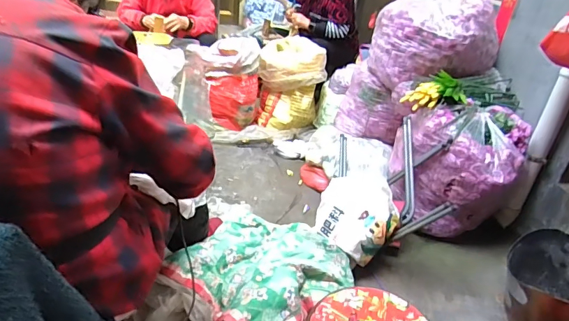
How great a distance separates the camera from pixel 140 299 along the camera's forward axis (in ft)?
2.50

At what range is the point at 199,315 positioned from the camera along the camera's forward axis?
94.4cm

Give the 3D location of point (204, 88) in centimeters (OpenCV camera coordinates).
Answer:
(-39.4, -35.7, 206.5)

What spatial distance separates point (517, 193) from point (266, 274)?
108.0cm

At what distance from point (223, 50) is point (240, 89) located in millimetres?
267

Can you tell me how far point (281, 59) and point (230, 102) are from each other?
1.233 feet

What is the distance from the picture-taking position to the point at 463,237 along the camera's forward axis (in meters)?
1.67

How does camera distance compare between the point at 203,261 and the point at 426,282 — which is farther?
the point at 426,282

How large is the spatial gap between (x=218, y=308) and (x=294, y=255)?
0.25 m

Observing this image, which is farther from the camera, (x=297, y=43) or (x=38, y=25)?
(x=297, y=43)

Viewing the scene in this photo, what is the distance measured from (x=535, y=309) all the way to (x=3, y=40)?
144.3cm

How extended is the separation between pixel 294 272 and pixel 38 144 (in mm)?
646

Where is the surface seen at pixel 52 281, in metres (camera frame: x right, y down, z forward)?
(-0.245, 0.128, 0.439)

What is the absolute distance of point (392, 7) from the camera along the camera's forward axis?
5.380 ft

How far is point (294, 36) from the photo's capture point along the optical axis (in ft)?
7.89

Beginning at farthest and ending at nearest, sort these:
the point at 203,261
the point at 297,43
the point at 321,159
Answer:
1. the point at 297,43
2. the point at 321,159
3. the point at 203,261

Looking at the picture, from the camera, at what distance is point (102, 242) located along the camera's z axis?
632 mm

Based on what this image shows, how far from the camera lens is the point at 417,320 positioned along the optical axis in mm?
923

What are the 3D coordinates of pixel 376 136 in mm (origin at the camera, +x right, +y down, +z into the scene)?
(426, -109, 1873)

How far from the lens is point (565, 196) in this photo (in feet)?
4.81

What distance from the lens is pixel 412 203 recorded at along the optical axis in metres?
1.50

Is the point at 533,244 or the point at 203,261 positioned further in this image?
the point at 533,244

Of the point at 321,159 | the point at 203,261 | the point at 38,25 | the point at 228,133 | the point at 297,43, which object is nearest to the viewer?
the point at 38,25
